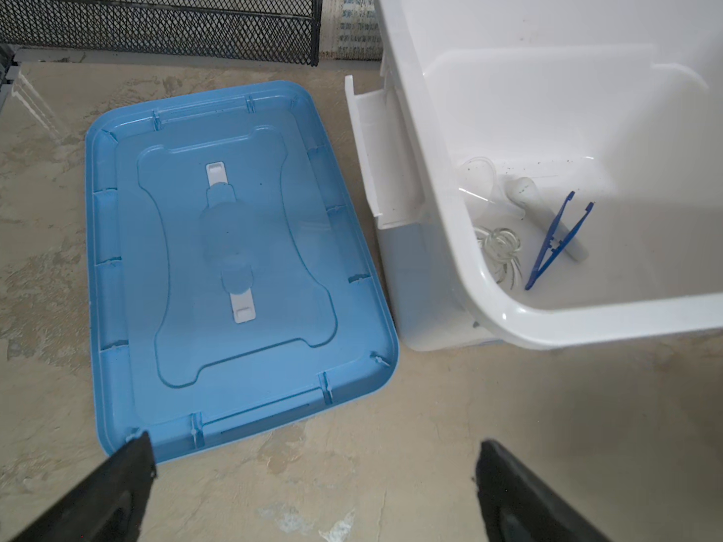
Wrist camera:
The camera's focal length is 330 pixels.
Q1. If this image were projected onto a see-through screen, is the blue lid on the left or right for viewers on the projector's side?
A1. Left

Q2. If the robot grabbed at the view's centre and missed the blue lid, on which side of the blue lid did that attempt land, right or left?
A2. Right

